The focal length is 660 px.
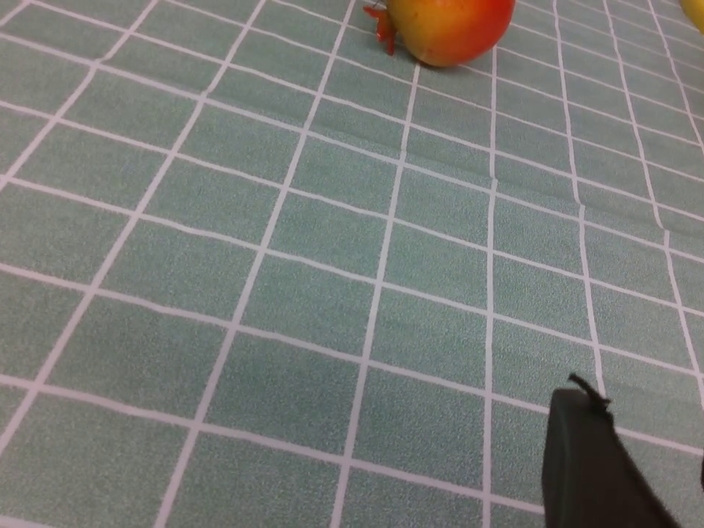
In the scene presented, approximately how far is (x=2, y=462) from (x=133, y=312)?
61 mm

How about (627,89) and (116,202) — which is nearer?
(116,202)

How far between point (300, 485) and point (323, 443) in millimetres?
16

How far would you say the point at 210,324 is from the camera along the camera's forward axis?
237 millimetres

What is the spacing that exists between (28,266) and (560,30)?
412mm

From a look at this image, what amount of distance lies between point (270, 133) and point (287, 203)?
48 millimetres

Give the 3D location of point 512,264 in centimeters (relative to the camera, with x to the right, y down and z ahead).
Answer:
(7.4, 0.0, 30.1)

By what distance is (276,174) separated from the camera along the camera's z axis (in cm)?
30.0

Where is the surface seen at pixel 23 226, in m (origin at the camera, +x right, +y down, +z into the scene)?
(-0.116, -0.013, 0.246)

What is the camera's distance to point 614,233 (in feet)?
1.110

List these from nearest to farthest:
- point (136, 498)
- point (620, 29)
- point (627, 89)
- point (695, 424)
1. point (136, 498)
2. point (695, 424)
3. point (627, 89)
4. point (620, 29)

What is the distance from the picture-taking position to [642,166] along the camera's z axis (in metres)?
0.394

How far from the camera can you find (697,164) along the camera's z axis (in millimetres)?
413

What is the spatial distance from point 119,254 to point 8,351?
0.168 feet

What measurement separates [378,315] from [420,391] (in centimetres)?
3.6

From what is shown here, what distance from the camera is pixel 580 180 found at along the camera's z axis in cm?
36.3

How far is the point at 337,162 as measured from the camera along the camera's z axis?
1.039 ft

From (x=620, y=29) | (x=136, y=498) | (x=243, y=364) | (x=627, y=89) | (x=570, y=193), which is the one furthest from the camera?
(x=620, y=29)

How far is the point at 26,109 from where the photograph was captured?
28.7 cm

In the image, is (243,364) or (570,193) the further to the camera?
(570,193)

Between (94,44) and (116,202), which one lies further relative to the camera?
(94,44)

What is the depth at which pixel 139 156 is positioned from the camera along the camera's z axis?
0.935 ft

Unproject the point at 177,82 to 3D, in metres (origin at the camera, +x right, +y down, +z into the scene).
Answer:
(-0.083, -0.087, 0.326)
